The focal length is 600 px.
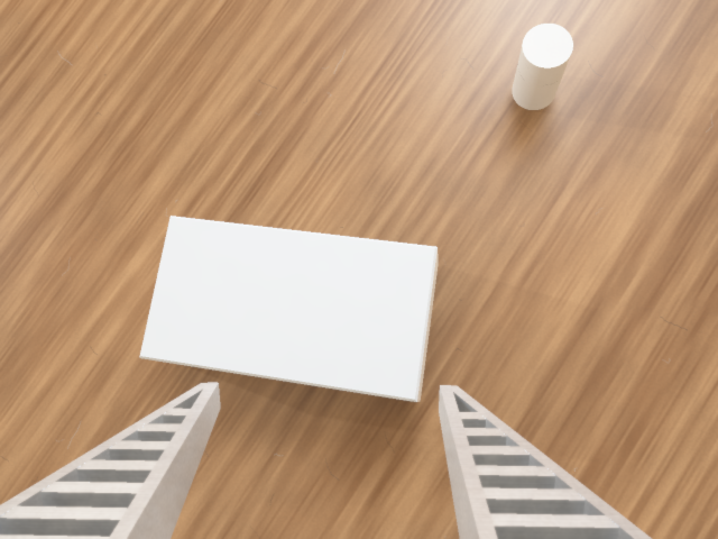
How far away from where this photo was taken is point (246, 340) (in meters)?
0.198

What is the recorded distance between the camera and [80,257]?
0.245 metres

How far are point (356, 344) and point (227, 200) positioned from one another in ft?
0.290

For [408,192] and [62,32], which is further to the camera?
[62,32]

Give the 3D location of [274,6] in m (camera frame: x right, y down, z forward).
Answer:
(-0.036, -0.113, 0.257)

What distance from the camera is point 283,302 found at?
19.9 cm

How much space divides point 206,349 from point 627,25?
0.201 m

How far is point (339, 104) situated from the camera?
0.798ft

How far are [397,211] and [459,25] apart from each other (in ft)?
0.270

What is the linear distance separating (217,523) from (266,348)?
0.236 feet

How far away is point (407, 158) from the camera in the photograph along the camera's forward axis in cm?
23.5

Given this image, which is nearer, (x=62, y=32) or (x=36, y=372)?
(x=36, y=372)

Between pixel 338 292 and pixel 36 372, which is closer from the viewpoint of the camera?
pixel 338 292

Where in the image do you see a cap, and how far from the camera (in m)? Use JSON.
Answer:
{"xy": [541, 65], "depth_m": 0.202}

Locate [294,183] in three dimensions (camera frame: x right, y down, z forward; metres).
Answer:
(-0.026, -0.034, 0.239)

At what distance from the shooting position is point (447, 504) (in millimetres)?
207

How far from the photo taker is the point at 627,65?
0.231m

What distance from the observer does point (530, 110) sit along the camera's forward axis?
0.761ft

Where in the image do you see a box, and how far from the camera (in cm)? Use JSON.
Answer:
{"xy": [294, 307], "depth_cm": 19.8}
